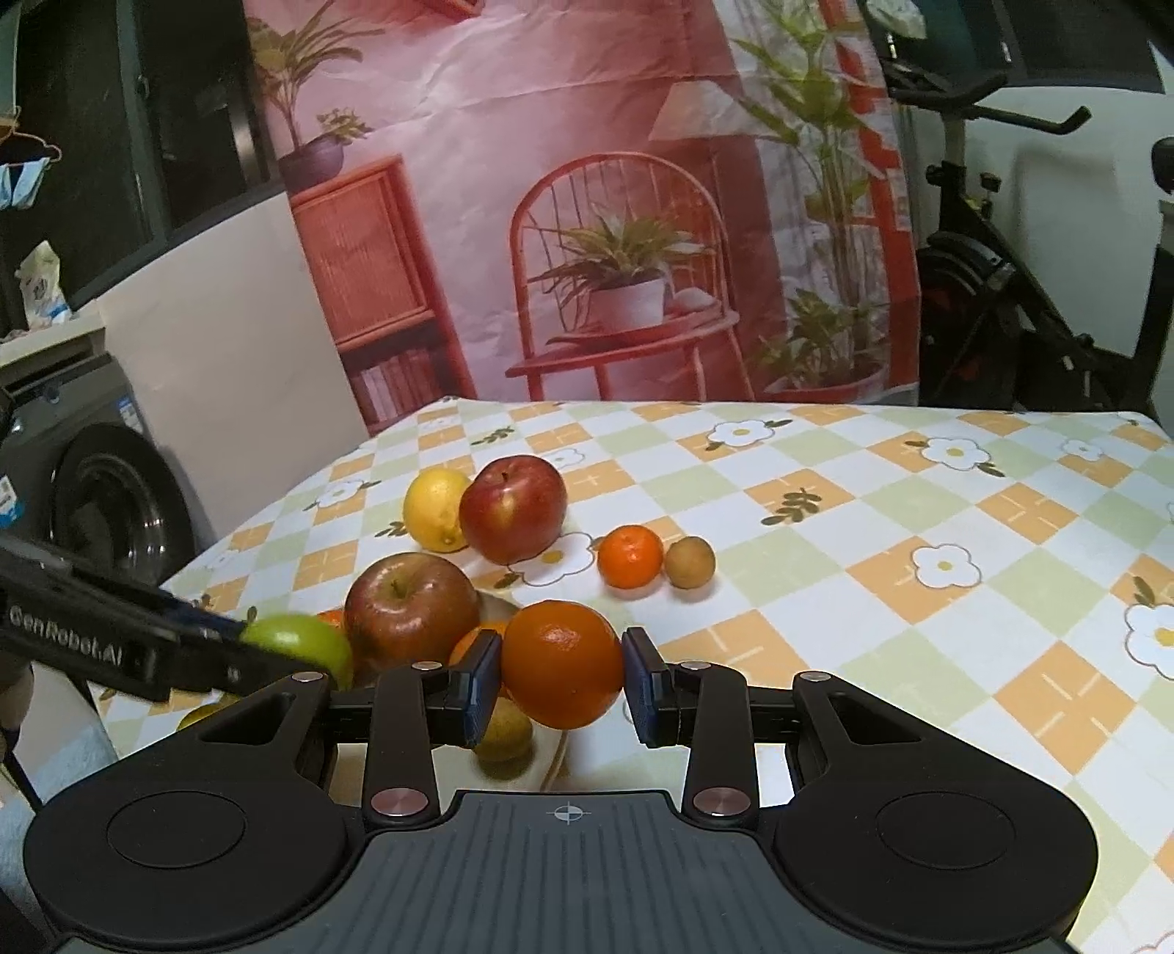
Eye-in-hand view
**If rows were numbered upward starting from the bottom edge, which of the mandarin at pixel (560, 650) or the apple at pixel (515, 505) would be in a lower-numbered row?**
the mandarin

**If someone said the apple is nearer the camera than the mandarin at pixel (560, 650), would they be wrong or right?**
wrong

